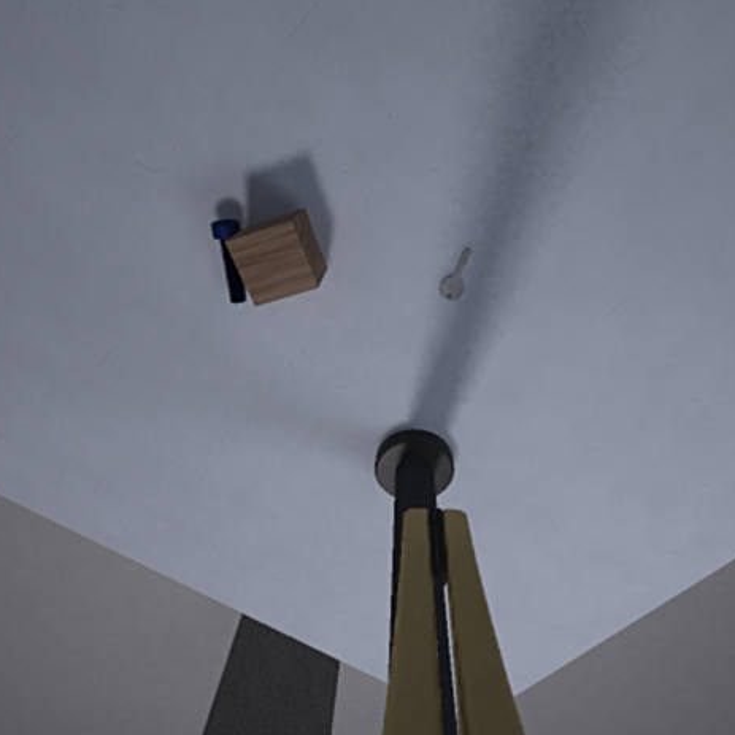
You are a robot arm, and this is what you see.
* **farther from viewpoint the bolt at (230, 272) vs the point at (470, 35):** The bolt at (230, 272).
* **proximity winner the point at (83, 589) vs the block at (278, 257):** The block at (278, 257).
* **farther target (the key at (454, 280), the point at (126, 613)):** The point at (126, 613).
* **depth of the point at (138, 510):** 625 mm.
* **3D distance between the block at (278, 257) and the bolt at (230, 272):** 72 mm.
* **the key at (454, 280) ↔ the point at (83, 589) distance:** 1886 mm.
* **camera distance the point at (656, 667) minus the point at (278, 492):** 1187 mm.
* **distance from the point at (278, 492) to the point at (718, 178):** 550 mm.
